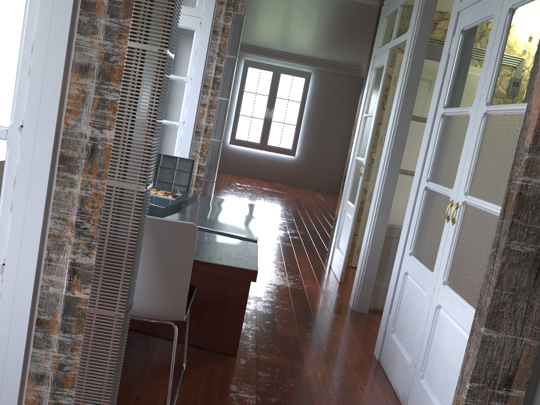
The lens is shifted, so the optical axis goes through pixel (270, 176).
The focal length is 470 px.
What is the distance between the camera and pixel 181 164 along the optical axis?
3.95 m

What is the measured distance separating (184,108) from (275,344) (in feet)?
8.01

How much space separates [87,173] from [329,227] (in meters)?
5.81

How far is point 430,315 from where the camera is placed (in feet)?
7.73

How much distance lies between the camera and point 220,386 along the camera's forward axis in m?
2.36

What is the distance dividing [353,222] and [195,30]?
2312mm

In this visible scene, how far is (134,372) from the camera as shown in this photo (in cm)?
233

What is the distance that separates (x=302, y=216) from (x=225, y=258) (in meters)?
5.19

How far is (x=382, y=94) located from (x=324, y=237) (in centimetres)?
254

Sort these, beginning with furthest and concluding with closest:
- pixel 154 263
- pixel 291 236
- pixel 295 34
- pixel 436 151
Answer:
1. pixel 295 34
2. pixel 291 236
3. pixel 436 151
4. pixel 154 263

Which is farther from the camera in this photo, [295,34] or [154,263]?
[295,34]

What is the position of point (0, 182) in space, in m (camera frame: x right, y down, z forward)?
(-0.81, 0.02, 1.41)

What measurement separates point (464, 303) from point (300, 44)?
7.92 meters

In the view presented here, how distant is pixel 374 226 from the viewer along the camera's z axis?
3672 mm

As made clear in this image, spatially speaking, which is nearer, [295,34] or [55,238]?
[55,238]

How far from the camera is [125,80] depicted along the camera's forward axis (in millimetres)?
1346

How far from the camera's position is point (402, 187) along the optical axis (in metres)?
3.75

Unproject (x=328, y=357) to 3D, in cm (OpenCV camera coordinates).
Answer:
(36, 112, 288)

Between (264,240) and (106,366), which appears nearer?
(106,366)

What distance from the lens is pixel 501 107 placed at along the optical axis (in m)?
2.04

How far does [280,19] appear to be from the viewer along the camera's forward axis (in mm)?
7517

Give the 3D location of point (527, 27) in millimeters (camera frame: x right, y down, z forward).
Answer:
(1096, -635, 1986)

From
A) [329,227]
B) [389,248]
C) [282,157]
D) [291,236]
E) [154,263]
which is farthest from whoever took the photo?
[282,157]
